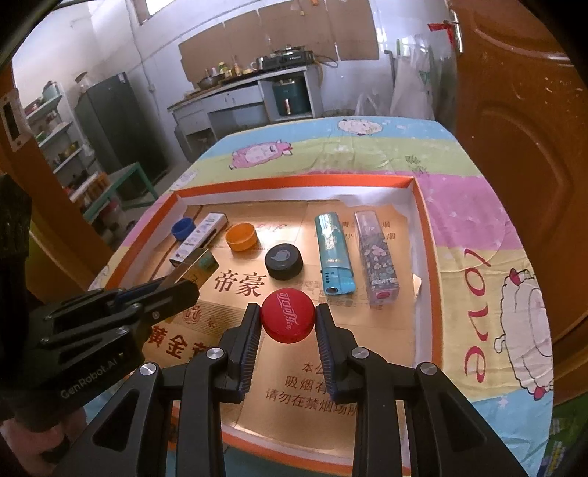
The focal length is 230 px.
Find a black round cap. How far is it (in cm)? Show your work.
Location: (284, 264)
Opposite edges: (266, 269), (300, 255)
Apparent size = √((300 - 266)² + (269 - 255)²) = 37 px
Actual size ≈ 2.8 cm
Distance from the camera = focal length × actual size / apparent size = 230 × 2.8 / 37 = 17.4 cm
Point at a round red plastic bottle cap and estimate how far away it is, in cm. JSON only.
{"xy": [286, 310], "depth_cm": 11.5}
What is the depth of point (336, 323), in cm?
14.6
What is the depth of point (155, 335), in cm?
17.0
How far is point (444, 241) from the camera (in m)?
0.17
